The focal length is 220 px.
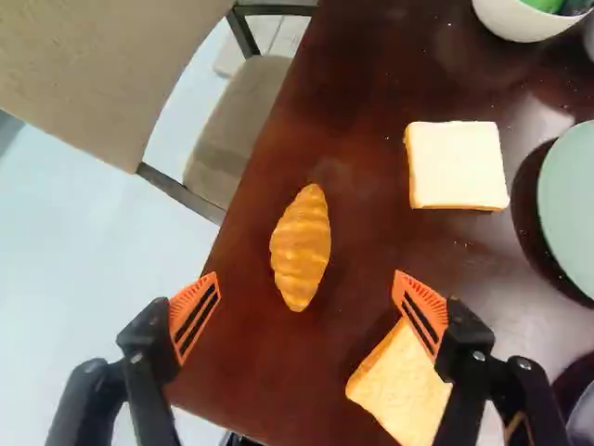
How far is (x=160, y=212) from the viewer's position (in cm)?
103.4

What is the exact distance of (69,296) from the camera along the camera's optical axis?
0.993 m

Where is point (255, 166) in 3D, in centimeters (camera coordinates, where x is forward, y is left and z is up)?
(29.1, 6.5, 8.5)

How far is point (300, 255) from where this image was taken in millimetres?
228

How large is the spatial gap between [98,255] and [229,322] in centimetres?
114.9

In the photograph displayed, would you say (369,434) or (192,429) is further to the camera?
(192,429)

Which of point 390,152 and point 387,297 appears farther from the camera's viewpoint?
point 390,152

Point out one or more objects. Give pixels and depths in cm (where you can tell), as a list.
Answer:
- plate (571, 209)
- toast slice (408, 385): 23.2 cm
- croissant (302, 247): 22.8 cm
- white-topped slice (455, 166): 26.9 cm

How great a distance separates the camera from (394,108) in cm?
30.2

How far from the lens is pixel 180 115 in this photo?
1.097 meters

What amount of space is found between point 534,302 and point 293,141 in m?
0.359

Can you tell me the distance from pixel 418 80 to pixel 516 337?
0.354 metres

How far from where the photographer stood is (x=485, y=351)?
0.103 meters

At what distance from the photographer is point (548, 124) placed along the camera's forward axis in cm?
29.5

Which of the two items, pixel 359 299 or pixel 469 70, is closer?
pixel 359 299

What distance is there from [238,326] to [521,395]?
0.804 feet

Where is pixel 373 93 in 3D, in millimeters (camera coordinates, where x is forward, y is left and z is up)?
(305, -95, 191)

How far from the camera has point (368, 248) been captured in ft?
0.895
